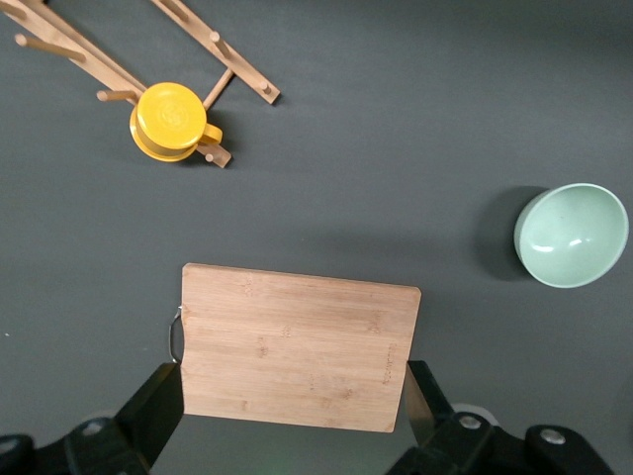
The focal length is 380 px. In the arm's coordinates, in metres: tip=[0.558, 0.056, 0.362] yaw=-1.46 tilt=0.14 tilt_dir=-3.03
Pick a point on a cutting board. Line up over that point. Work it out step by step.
Cutting board: pixel (287, 348)
Where the gripper would land: (311, 227)
Gap right in the picture ≈ -0.040 m
Gap up in the picture ≈ -0.177 m
Picture right, in the arm's axes = (cos(yaw), sin(yaw)) = (cos(-1.46), sin(-1.46)) = (0.111, -0.994)
Picture up, in the arm's axes = (-sin(yaw), cos(yaw)) = (0.994, 0.111)
Move = gap right · picture right + gap up · picture up = -0.040 · (0.111, -0.994) + (-0.177) · (0.994, 0.111) = (-0.180, 0.020) m
Target = tip + move = (0.558, 0.056) + (-0.180, 0.020) = (0.378, 0.076) m
Length of the move = √((-0.180)² + 0.020²) = 0.181 m
Already lined up (within 0.02 m)? 0.181 ≥ 0.02, so no
